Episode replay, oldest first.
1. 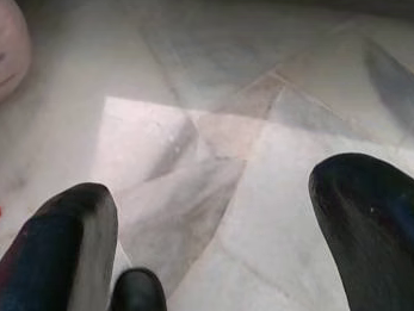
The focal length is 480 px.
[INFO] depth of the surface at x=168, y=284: 24.6 in
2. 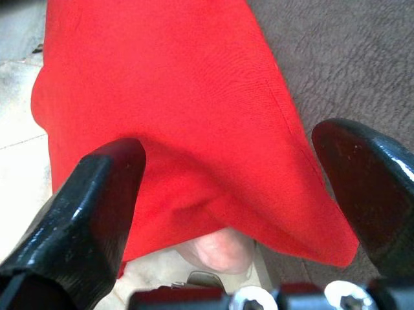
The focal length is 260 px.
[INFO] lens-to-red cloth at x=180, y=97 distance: 4.3 in
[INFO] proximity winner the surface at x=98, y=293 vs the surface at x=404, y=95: the surface at x=98, y=293
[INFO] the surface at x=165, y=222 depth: 5.1 in
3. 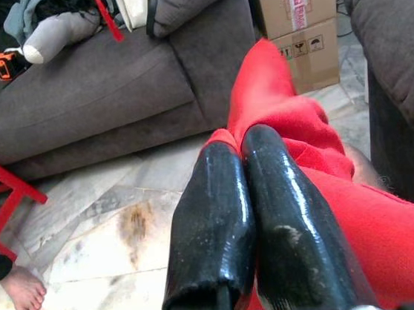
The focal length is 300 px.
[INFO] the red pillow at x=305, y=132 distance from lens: 4.6 in
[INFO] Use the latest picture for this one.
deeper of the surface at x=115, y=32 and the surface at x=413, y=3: the surface at x=115, y=32
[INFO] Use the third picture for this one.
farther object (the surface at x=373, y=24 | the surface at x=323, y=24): the surface at x=323, y=24
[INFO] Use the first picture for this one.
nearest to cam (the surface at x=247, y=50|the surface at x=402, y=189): the surface at x=402, y=189
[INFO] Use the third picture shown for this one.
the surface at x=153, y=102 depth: 35.0 in
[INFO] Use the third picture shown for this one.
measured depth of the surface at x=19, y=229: 44.0 in
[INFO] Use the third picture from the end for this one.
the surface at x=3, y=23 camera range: 19.3 in
